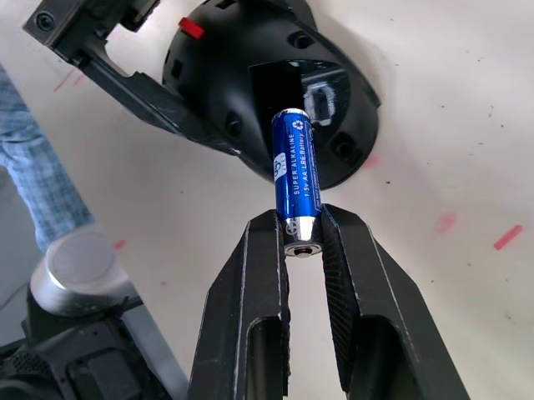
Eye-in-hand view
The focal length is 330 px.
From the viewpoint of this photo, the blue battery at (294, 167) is 10.6 cm away.
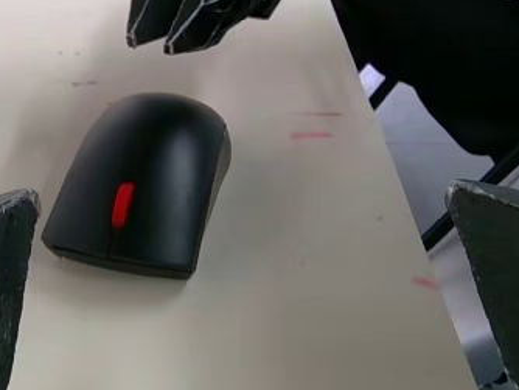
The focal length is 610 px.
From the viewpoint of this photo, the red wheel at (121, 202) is 22.2 cm away.
